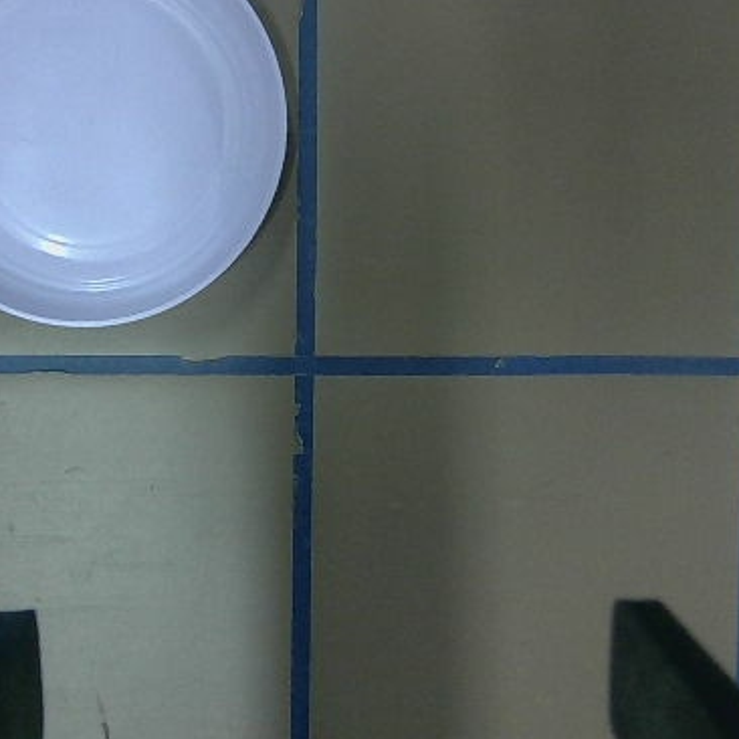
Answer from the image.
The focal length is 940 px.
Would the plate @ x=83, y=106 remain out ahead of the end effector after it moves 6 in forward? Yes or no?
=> Yes.
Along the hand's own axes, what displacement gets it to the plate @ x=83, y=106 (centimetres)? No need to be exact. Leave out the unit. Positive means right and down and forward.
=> [-10, -11, 33]
